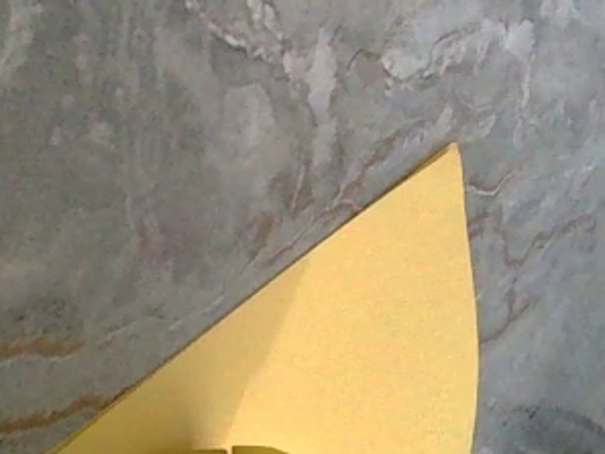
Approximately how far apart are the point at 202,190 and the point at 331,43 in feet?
0.083

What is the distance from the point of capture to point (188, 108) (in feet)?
0.254

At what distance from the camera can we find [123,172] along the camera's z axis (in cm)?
7.3

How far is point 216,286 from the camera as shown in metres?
0.089

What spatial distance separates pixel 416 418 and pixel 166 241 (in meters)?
0.085

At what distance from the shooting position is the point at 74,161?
0.067 metres

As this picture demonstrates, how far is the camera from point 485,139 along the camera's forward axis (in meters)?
0.140

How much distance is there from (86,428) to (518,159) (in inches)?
4.13

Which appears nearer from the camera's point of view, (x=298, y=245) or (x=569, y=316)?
(x=298, y=245)

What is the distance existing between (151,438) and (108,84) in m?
0.040

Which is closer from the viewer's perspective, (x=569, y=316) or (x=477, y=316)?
(x=477, y=316)

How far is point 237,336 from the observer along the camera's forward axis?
95 millimetres

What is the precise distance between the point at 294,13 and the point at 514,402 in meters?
0.139

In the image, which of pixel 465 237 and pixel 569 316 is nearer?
pixel 465 237

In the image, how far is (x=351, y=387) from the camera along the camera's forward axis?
12.5cm

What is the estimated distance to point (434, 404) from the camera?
0.509 ft

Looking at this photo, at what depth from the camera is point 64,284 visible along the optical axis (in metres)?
0.070

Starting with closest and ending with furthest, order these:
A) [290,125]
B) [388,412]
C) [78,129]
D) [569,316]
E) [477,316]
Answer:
1. [78,129]
2. [290,125]
3. [388,412]
4. [477,316]
5. [569,316]

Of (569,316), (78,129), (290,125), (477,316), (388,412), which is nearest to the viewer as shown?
(78,129)

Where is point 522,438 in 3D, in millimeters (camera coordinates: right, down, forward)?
(55, 54, 213)

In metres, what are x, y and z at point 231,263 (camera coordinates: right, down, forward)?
(-0.008, 0.004, 0.090)

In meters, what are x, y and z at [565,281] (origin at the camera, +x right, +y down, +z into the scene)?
(0.064, 0.013, 0.206)

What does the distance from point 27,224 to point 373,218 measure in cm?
6.0
